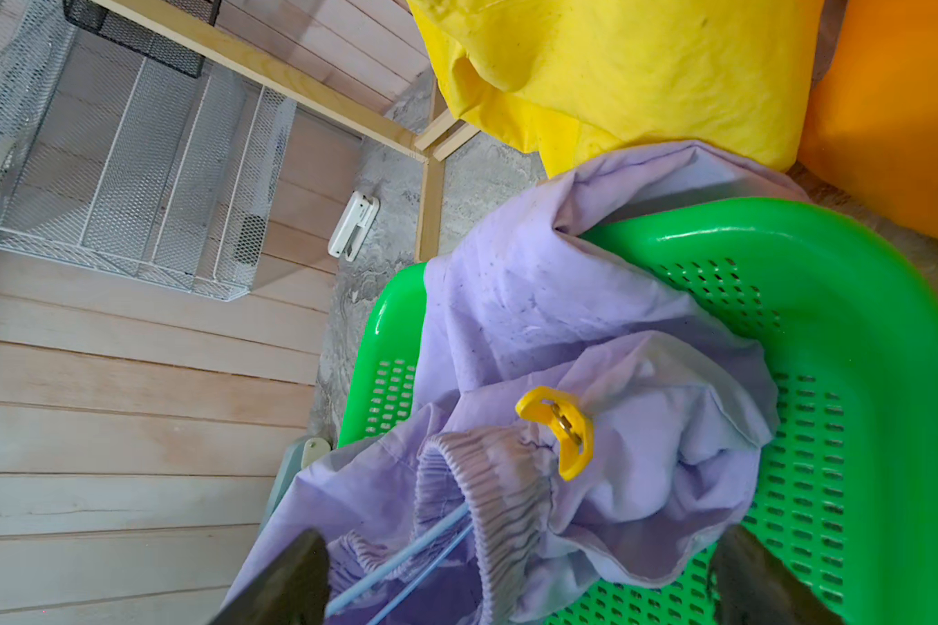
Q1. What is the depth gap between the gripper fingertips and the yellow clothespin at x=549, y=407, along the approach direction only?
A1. Along the gripper's pointing direction, the yellow clothespin at x=549, y=407 lies ahead of the fingertips by 8.0 cm.

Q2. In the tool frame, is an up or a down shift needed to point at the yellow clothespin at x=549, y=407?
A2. For pointing at the yellow clothespin at x=549, y=407, the required vertical shift in the gripper's frame is down.

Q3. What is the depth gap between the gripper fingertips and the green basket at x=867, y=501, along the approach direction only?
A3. Along the gripper's pointing direction, the green basket at x=867, y=501 lies ahead of the fingertips by 7.8 cm.

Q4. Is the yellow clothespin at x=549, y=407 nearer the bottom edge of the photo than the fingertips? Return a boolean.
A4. False.

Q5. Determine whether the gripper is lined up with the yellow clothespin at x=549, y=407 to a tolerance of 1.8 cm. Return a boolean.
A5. False

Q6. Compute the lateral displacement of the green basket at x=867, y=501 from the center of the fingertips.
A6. Lining my fingers up with the green basket at x=867, y=501 takes a sideways move of 14.5 cm to the right.

